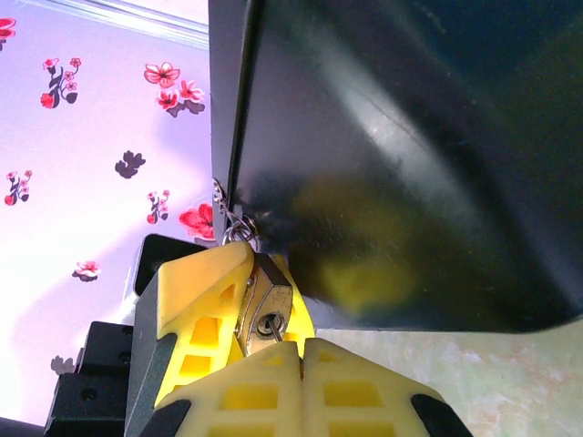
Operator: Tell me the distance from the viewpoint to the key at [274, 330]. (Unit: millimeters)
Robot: 114 millimeters.
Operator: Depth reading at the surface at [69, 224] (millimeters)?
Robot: 638 millimeters.
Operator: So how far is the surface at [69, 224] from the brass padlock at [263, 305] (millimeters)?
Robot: 662 millimeters.
